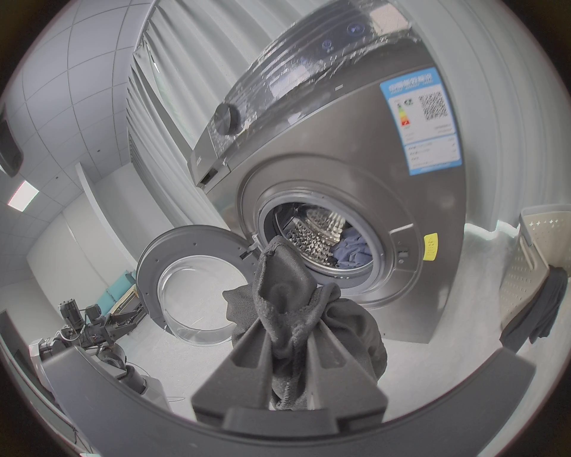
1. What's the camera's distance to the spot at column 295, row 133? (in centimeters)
I'd estimate 19.7 centimeters.
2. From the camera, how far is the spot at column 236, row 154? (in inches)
11.0 inches or so.
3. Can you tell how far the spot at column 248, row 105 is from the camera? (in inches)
That's 7.7 inches.
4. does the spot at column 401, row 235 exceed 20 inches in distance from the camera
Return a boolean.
false
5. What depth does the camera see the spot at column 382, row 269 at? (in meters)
It's about 0.267 meters away.
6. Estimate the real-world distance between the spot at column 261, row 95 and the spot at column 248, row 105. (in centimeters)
It's about 3.1 centimeters.
